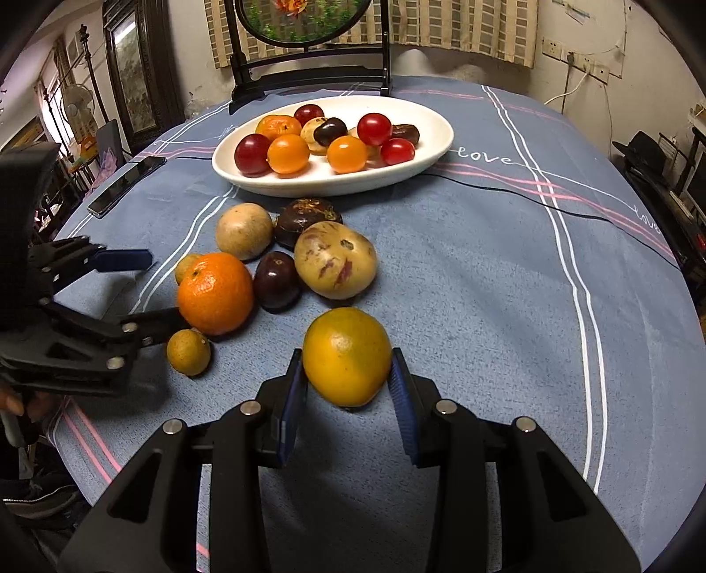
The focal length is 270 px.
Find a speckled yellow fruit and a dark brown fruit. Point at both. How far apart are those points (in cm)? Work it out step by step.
Speckled yellow fruit: at (334, 260), depth: about 13.1 cm
Dark brown fruit: at (307, 216), depth: about 16.7 cm
Difference across the image: about 3.8 cm
Depth difference = 16.7 - 13.1 = 3.6 cm
Straight-line distance = sqrt(difference across the image^2 + depth difference^2) = sqrt(3.8^2 + 3.6^2) = 5.2 cm
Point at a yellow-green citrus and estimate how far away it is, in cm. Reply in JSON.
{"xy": [347, 356], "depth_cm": 9.8}
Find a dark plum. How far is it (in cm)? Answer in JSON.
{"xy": [277, 279], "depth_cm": 14.0}
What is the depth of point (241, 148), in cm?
22.2
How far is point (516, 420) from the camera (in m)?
0.063
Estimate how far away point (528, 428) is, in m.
0.059
